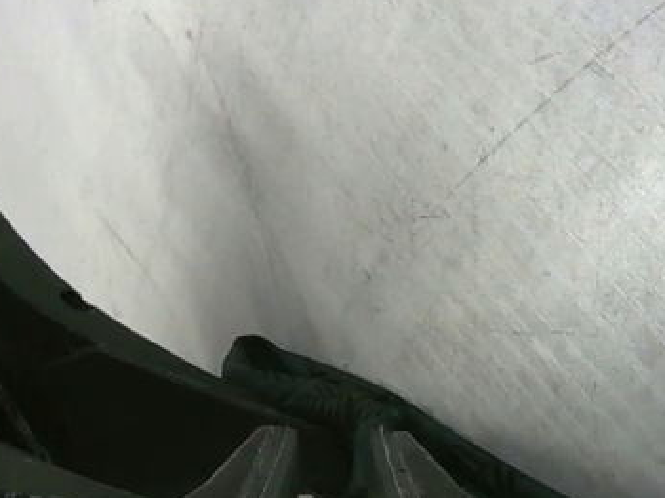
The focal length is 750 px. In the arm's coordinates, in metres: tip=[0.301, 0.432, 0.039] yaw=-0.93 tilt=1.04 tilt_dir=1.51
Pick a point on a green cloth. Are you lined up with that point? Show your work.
Green cloth: pixel (322, 395)
Spot straight below the gripper: (435, 397)
Error right in the image ≈ -0.029 m
Error up in the image ≈ -0.006 m
Image right, in the arm's axes = (cos(yaw), sin(yaw)) = (cos(-0.93), sin(-0.93)) = (0.598, -0.802)
Image up, in the arm's axes = (-sin(yaw), cos(yaw)) = (0.802, 0.598)
Move = error right × image right + error up × image up = -0.029 × (0.598, -0.802) + (-0.006) × (0.802, 0.598) = (-0.022, 0.020) m
New position = tip + move = (0.301, 0.432) + (-0.022, 0.020) = (0.279, 0.452) m
Length of the move = √((-0.022)² + 0.020²) = 0.030 m
Lined up (within 0.02 m)? 0.030 ≥ 0.02, so no
